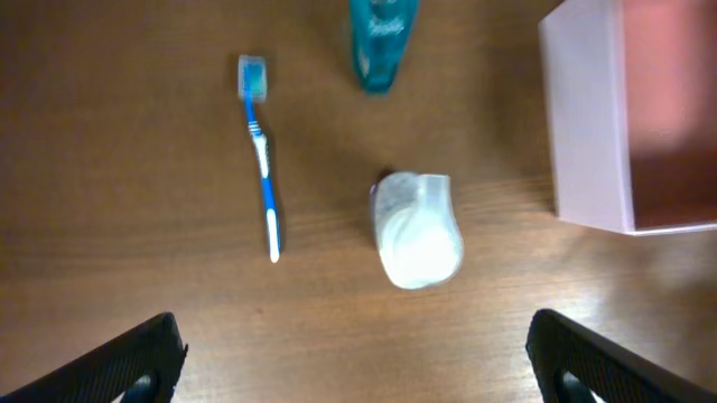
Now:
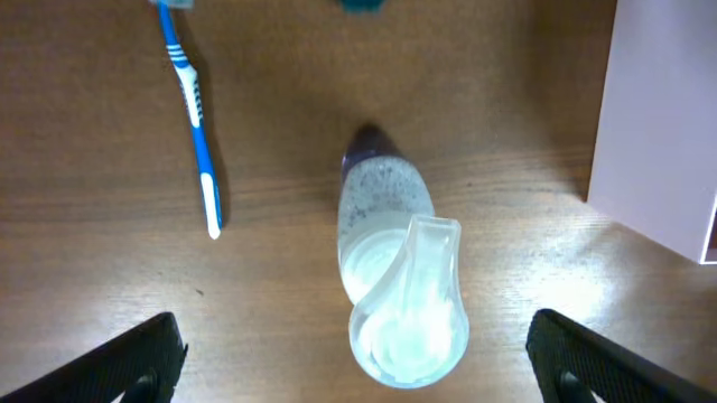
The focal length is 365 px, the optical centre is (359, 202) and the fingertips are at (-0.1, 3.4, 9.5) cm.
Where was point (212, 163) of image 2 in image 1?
[275, 203]
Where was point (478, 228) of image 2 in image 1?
[478, 243]
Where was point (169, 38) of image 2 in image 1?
[250, 118]
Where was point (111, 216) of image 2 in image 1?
[195, 249]
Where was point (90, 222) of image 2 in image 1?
[179, 255]
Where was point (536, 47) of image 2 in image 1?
[498, 110]
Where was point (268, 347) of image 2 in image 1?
[314, 361]
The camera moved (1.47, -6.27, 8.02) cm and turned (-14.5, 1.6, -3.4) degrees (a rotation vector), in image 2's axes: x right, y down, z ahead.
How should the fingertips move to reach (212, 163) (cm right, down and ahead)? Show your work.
Same point in image 1: (275, 203)
Lens distortion: small
Corrected for the turn = (275, 203) rotated by (14.5, -1.6, 3.4) degrees = (264, 103)
Disparity in y = 103 - 163 = -60 px
Pixels from centre = 103 - 202 = -99 px
Depth = (focal length * move down - pixels from centre * move ahead) / disparity = (365 * (-6.27) - (-99) * 8.02) / (-60) = (-2288.55 - (-793.98)) / (-60) = -1494.57 / (-60) = 24.9 cm
Right of the camera = (x - centre x) * depth / focal length = (212 - 359) * 24.9 / 365 = -10.0 cm
Down from the camera = (y - centre y) * depth / focal length = (163 - 202) * 24.9 / 365 = -2.7 cm
Offset = (right, down, depth) - fingertips = (-10.0, -2.7, 24.9) - (-0.1, 3.4, 9.5) = (-9.9, -6.1, 15.4) cm
Between the fingers? no
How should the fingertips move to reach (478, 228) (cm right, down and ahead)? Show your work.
Same point in image 1: (478, 243)
Lens distortion: small
Corrected for the turn = (478, 243) rotated by (14.5, -1.6, 3.4) degrees = (467, 157)
Disparity in y = 157 - 228 = -71 px
Pixels from centre = 157 - 202 = -45 px
Depth = (focal length * move down - pixels from centre * move ahead) / disparity = (365 * (-6.27) - (-45) * 8.02) / (-71) = (-2288.55 - (-360.9)) / (-71) = -1927.65 / (-71) = 27.2 cm
Right of the camera = (x - centre x) * depth / focal length = (478 - 359) * 27.2 / 365 = 8.9 cm
Down from the camera = (y - centre y) * depth / focal length = (228 - 202) * 27.2 / 365 = 1.9 cm
Offset = (right, down, depth) - fingertips = (8.9, 1.9, 27.2) - (-0.1, 3.4, 9.5) = (9.0, -1.5, 17.7) cm
Between the fingers? no
